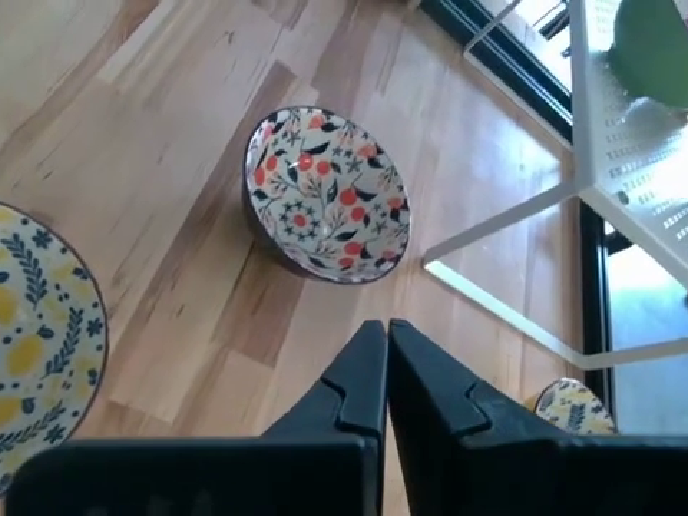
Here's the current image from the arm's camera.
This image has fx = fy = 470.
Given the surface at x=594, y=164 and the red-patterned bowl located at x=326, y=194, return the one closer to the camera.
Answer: The surface at x=594, y=164.
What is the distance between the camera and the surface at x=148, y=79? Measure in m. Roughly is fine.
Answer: Around 0.30 m.
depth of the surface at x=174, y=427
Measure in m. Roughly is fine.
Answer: Around 0.24 m.
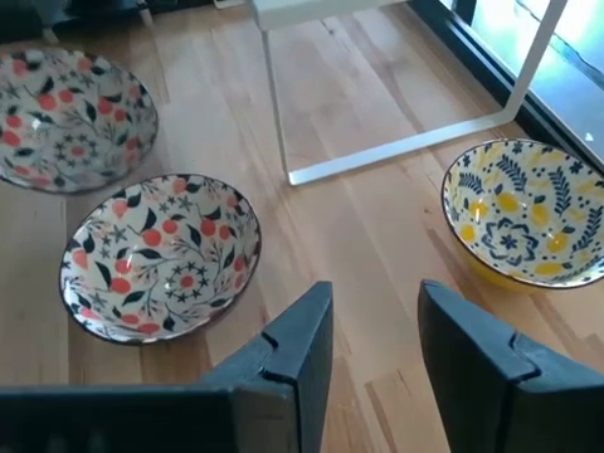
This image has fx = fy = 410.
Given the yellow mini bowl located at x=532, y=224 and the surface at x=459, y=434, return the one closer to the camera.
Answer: The surface at x=459, y=434.
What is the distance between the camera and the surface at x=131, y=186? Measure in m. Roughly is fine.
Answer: Around 0.29 m.
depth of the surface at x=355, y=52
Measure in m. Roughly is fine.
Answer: Around 0.45 m.
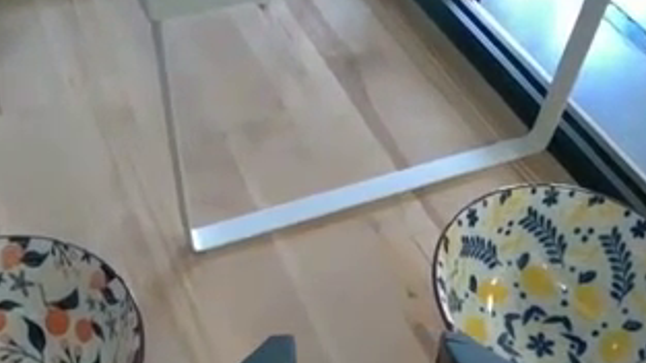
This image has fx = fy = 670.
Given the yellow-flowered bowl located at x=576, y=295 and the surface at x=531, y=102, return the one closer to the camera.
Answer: The yellow-flowered bowl located at x=576, y=295.
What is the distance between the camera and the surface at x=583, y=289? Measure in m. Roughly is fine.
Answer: Around 0.32 m.
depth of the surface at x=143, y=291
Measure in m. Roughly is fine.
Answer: Around 0.33 m.
